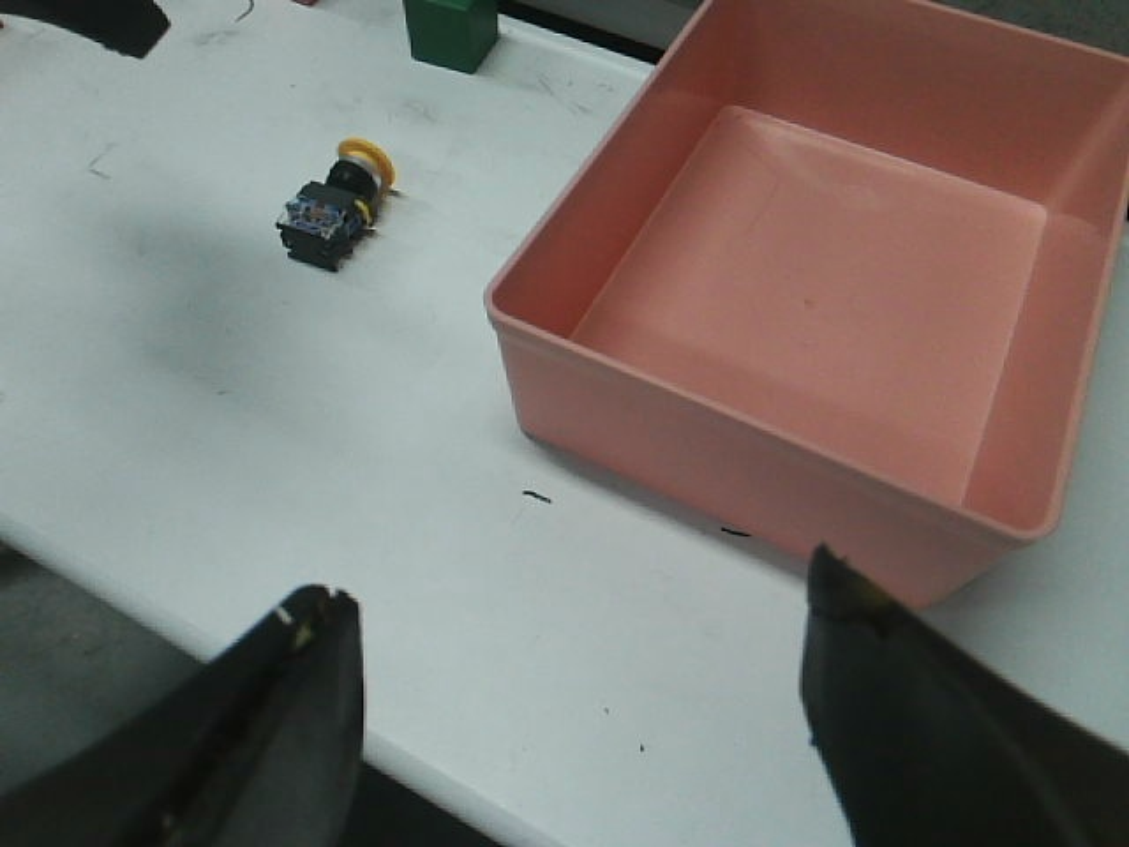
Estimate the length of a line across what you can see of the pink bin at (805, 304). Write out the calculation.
Actual size ≈ 23.6 cm
Edge pixels: (558, 201), (1093, 352)
Size in the image = √((1093 − 558)² + (352 − 201)²) = 556 px
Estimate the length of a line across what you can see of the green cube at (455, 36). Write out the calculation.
Actual size ≈ 6.1 cm
Edge pixels: (410, 36), (496, 36)
Size in the image = 496 − 410 = 86 px
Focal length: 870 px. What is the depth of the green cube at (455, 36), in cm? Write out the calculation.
Distance = focal length × actual size ÷ size in the image = 870 × 6.1 ÷ 86 = 61.7 cm
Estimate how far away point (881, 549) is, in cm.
36.4
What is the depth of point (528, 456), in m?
0.444
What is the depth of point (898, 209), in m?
0.542
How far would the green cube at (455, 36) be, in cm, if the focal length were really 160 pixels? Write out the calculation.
Distance = focal length × actual size ÷ size in the image = 160 × 6.1 ÷ 86 = 11.3 cm
